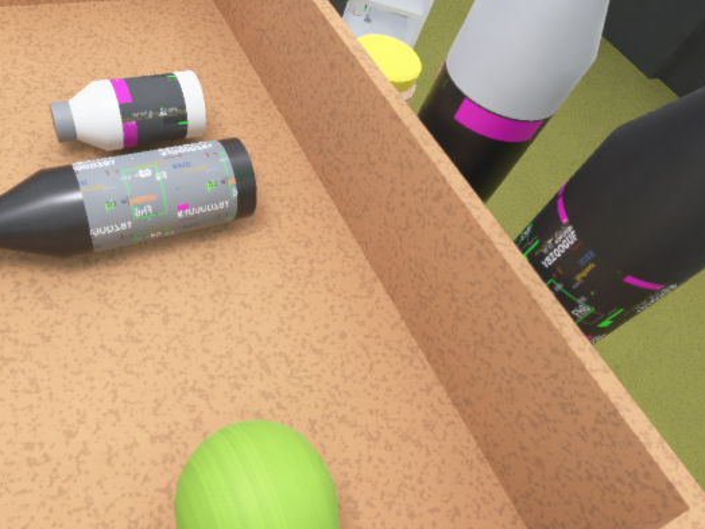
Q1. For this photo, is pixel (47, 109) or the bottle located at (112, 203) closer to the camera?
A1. the bottle located at (112, 203)

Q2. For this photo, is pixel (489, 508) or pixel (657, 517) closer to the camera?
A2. pixel (657, 517)

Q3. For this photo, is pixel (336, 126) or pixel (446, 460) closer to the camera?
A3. pixel (446, 460)

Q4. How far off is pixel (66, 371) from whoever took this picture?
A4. 317mm

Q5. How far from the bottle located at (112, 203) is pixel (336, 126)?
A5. 180mm

